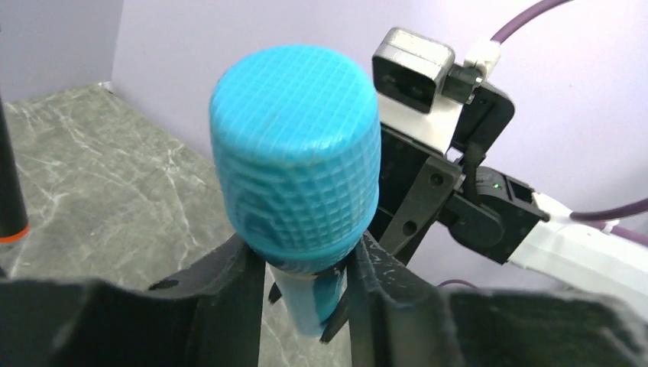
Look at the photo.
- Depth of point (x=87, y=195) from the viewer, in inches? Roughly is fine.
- 19 in.
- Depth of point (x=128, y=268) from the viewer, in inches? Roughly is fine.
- 17 in.
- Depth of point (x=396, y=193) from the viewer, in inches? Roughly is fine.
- 9 in.
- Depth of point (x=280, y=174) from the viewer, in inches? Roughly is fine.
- 3 in.
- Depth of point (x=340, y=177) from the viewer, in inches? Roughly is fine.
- 3 in.
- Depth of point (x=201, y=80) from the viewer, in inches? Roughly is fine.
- 25 in.
